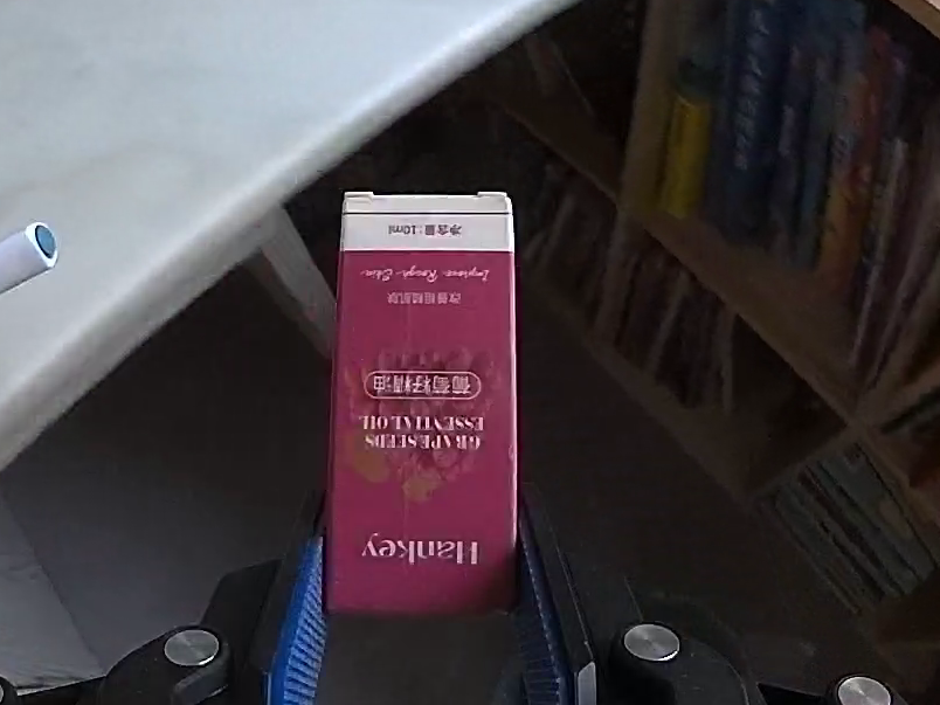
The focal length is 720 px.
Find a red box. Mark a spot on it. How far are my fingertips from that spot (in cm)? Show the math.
Where the fingertips would meet: at (424, 531), depth ≈ 12.9 cm
Red box: at (420, 457), depth ≈ 10.5 cm
Ahead = object depth - fingertip depth = 10.5 - 12.9 = -2.4 cm
Right of the fingertips ≈ -0.1 cm
Down from the fingertips ≈ -1.8 cm
Straight-line distance = √(ahead² + right² + down²) = √((-2.4)² + (-0.1)² + (-1.8)²) = 3.0 cm
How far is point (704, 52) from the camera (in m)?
0.442
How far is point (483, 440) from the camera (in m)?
0.104
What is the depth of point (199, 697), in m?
0.072
